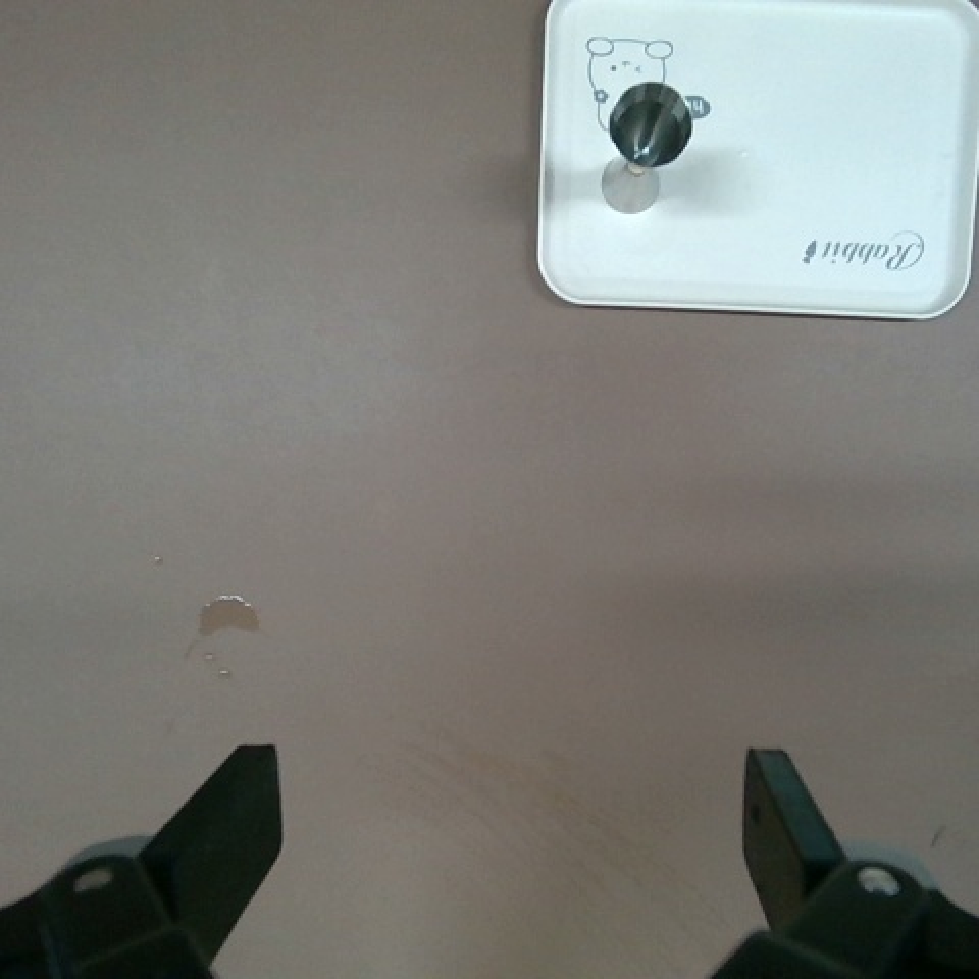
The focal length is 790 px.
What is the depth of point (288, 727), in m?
0.594
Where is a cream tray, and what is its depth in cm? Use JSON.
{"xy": [859, 123], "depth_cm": 55.4}
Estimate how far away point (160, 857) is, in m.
0.115
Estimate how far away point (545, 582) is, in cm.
58.6
